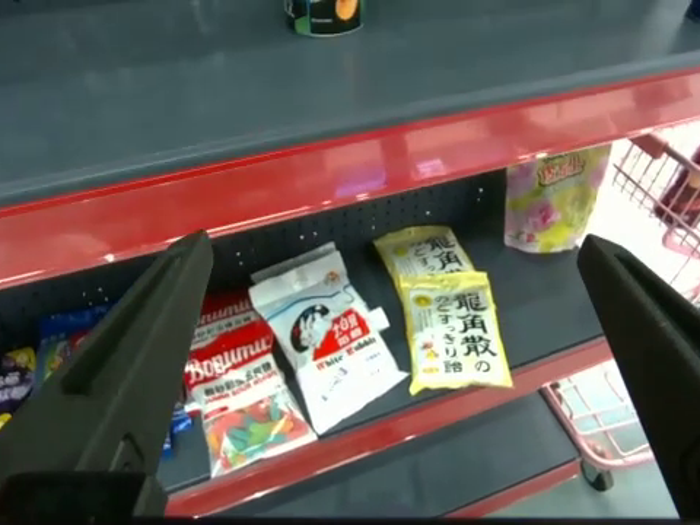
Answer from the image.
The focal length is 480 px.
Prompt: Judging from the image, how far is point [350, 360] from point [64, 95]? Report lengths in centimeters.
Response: 42.4 cm.

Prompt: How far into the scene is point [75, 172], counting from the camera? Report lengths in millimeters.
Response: 260 mm.

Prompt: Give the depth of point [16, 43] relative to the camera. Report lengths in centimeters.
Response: 39.8 cm.

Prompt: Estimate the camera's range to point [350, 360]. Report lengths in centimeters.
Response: 61.7 cm.

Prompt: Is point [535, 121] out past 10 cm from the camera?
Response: Yes.

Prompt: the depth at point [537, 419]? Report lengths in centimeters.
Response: 99.6 cm.

